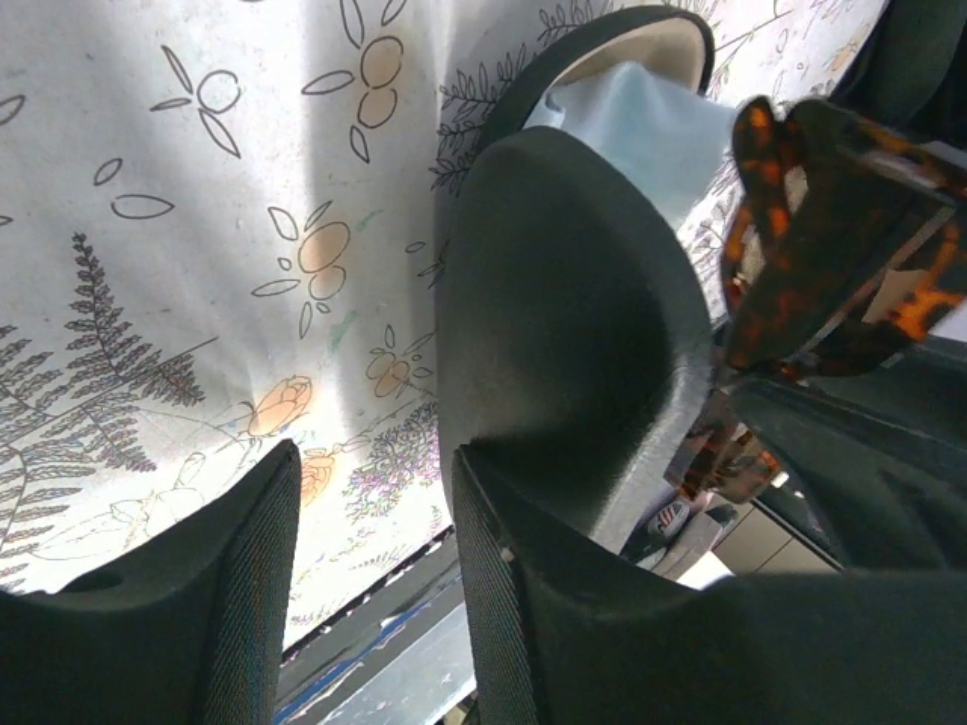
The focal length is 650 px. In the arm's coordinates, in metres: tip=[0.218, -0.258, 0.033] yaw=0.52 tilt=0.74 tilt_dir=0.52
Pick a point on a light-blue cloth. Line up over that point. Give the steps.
Light-blue cloth: at (644, 121)
Going straight down, the gripper lands at: (311, 388)
Error right in the picture ≈ 0.080 m
Error up in the picture ≈ 0.052 m
Picture right, in the arm's axes = (cos(yaw), sin(yaw)) = (cos(0.52), sin(0.52)) = (0.868, 0.497)
Picture up, in the arm's axes = (-sin(yaw), cos(yaw)) = (-0.497, 0.868)
Move = error right × picture right + error up × picture up = 0.080 × (0.868, 0.497) + 0.052 × (-0.497, 0.868) = (0.044, 0.085) m
New position = tip + move = (0.218, -0.258) + (0.044, 0.085) = (0.262, -0.173) m
Distance to move = √(0.044² + 0.085²) = 0.096 m
Lined up before the move (within 0.02 m)? 0.096 ≥ 0.02, so no
